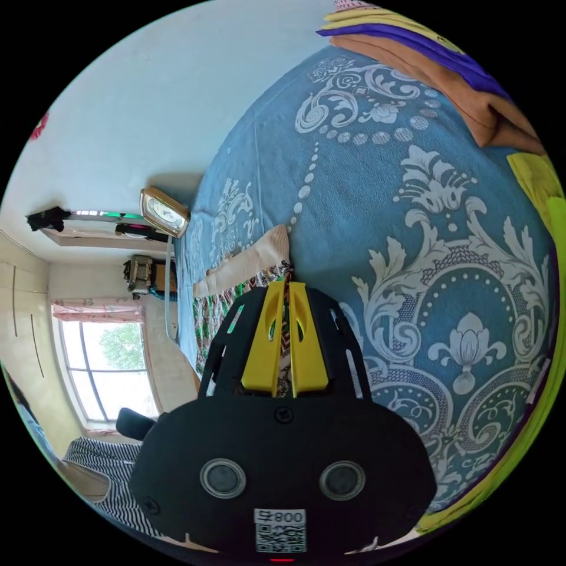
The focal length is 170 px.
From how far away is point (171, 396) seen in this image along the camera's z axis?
8.947 ft

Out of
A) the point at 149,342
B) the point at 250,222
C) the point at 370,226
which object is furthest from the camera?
the point at 149,342

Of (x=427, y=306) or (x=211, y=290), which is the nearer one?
(x=427, y=306)

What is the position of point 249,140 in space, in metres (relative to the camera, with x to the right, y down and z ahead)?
(-0.107, -0.438, 0.370)

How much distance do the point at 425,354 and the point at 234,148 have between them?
2.354 ft

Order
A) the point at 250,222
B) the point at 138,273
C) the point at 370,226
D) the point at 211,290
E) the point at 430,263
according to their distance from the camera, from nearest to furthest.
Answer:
the point at 430,263 < the point at 370,226 < the point at 250,222 < the point at 211,290 < the point at 138,273

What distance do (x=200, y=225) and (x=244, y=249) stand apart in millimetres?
544

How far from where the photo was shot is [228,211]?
449 millimetres

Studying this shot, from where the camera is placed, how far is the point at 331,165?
18.6 centimetres

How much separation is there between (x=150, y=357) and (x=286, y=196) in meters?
4.095

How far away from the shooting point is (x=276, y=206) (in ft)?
0.909

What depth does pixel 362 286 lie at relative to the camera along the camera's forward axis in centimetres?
16.0

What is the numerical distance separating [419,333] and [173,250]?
1710 mm

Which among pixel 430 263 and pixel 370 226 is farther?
pixel 370 226

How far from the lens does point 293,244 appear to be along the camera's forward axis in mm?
242

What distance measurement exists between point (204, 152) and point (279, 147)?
2.124 feet

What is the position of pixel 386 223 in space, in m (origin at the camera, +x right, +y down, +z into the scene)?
(0.100, -0.063, 0.139)

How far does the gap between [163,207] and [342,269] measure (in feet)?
4.230

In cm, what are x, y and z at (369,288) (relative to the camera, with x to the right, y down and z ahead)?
(8.4, 0.0, 15.4)

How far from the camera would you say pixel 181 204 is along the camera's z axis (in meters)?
0.920

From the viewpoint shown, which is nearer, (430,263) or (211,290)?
(430,263)

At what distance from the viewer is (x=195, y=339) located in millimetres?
770

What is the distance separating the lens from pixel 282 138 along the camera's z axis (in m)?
0.267
